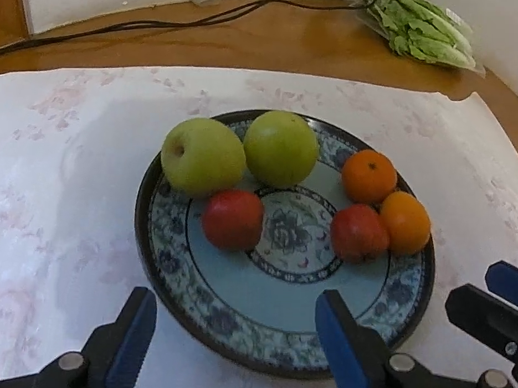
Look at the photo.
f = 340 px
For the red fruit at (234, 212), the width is 3 cm.
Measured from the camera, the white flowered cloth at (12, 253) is 16 cm away.
